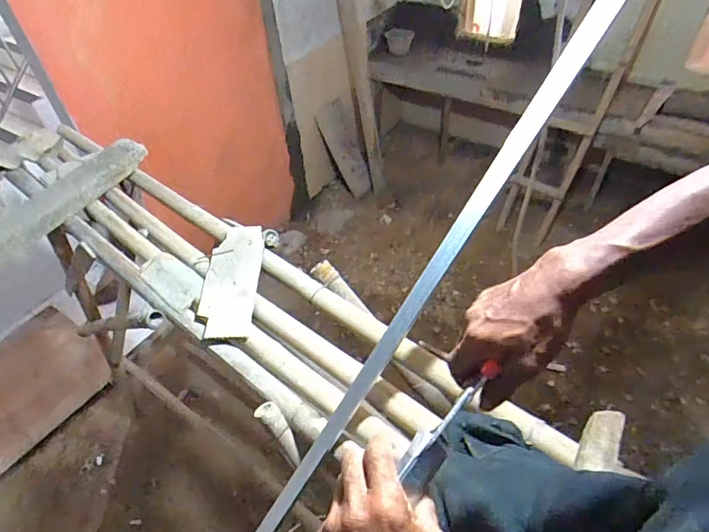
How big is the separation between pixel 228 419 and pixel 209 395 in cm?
18.4

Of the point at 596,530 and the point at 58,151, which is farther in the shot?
the point at 58,151

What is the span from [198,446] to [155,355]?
23.28 inches

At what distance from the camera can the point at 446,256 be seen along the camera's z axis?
2.596 ft

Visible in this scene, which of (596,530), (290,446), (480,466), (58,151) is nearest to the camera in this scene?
(596,530)

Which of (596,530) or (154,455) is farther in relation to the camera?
(154,455)

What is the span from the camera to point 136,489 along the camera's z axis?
2.288 meters

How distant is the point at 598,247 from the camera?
368 mm

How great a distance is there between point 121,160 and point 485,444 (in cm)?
140.4

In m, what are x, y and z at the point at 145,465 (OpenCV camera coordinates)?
(-1.095, 1.047, 2.341)

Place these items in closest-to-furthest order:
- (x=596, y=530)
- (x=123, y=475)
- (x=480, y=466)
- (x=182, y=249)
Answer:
(x=596, y=530)
(x=480, y=466)
(x=182, y=249)
(x=123, y=475)

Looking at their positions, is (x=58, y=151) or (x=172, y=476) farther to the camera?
(x=172, y=476)

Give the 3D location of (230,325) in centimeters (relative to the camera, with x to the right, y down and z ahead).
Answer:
(-28.0, 13.5, 100.6)

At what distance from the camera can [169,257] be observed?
120.7 centimetres

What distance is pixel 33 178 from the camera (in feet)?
4.972

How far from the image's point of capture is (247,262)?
44.94 inches

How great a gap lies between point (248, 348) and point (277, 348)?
0.067 metres

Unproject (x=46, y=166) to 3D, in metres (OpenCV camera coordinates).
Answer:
(-1.127, -0.363, 1.631)

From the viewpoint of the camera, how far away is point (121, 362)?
2.190 m

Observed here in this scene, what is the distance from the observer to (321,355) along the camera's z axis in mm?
976

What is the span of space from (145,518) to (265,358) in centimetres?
188.7

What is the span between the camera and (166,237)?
1301 mm

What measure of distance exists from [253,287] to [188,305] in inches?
6.52
